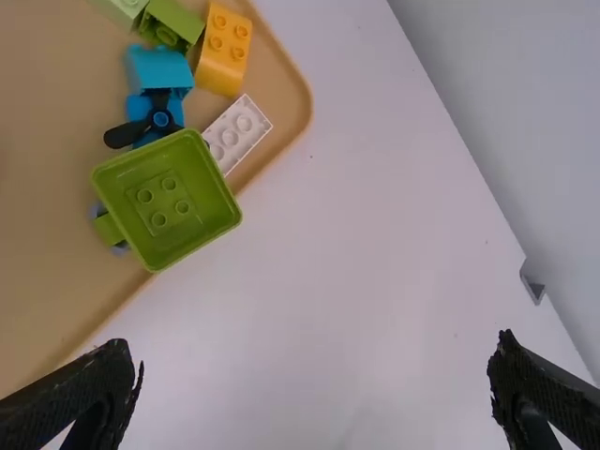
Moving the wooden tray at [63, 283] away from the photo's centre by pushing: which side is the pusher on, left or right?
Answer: right
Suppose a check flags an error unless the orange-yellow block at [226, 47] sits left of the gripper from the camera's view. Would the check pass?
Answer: yes
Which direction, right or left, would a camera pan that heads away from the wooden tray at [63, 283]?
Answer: right
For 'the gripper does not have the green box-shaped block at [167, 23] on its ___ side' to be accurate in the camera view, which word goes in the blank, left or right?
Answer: right
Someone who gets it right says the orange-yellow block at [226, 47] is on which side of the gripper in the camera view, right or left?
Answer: left
